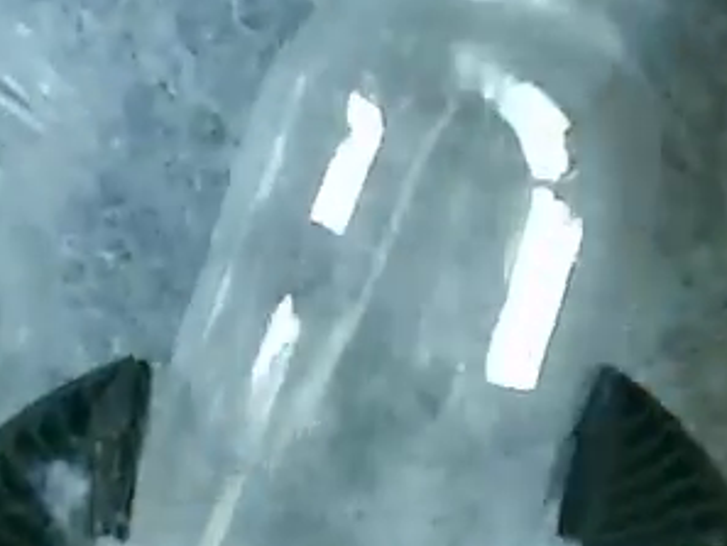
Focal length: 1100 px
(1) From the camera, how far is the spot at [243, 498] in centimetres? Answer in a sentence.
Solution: From the lens, the spot at [243, 498] is about 13.7 cm away.
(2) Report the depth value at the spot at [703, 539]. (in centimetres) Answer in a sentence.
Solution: From the look of it, the spot at [703, 539] is 10.0 cm from the camera.
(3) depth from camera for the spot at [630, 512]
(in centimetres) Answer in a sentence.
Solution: Measured from the camera, the spot at [630, 512] is 10.2 cm away.
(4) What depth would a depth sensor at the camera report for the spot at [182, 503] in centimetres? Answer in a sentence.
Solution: The distance from the camera to the spot at [182, 503] comes out to 13.6 cm.
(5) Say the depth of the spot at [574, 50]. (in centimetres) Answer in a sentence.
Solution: From the viewpoint of this photo, the spot at [574, 50] is 13.1 cm away.
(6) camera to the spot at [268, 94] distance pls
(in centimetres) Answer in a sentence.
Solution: Looking through the camera, the spot at [268, 94] is about 12.7 cm away.
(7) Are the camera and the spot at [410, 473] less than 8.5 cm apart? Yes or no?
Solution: no
